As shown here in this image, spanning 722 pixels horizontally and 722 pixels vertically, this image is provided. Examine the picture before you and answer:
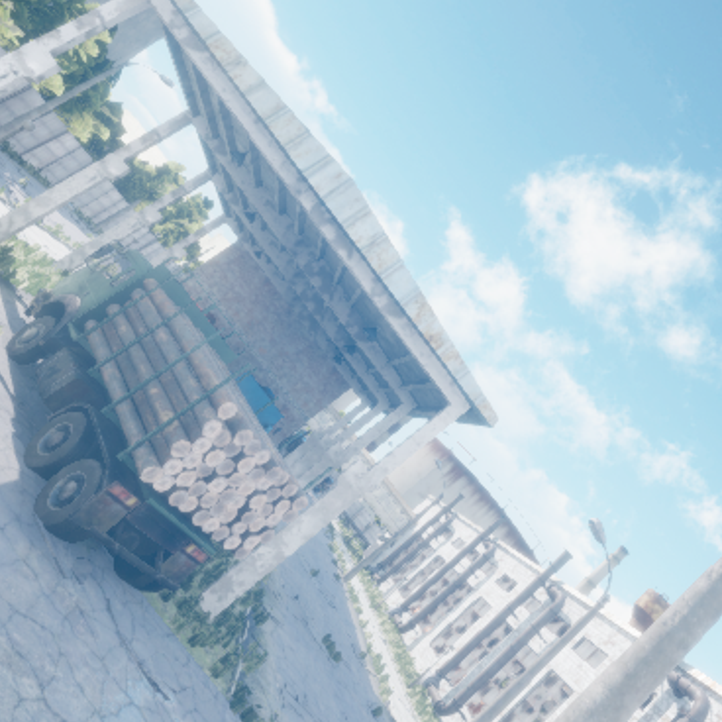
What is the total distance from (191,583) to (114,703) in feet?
21.1

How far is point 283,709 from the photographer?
50.9 feet

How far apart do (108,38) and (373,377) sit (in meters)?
30.9

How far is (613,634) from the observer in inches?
1320

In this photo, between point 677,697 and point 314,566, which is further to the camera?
point 314,566

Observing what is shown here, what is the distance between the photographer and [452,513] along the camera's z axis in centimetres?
6920

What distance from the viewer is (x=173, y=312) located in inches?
532

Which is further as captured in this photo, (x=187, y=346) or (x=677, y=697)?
(x=677, y=697)

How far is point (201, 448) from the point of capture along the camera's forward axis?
35.7 ft

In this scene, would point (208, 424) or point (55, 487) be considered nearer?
point (208, 424)

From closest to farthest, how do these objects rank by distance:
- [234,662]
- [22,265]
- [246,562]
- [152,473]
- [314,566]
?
[152,473] → [234,662] → [246,562] → [22,265] → [314,566]

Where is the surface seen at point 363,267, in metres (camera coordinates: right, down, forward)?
(0.16, -2.44, 16.24)

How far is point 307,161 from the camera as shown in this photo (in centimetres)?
1585

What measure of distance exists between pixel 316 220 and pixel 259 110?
9.86 feet

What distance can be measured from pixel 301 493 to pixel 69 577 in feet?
13.0

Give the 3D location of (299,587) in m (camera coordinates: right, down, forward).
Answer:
(-2.46, 9.67, 28.00)

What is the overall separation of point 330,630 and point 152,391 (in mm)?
19295

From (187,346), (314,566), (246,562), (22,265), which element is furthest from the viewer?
(314,566)

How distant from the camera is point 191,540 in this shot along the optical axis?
1225 centimetres

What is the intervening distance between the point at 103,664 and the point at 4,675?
2.20 m

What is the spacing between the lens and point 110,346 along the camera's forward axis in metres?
13.9

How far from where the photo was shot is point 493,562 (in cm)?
5170

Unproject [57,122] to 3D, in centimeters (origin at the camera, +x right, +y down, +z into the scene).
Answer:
(-1929, -1557, 4270)
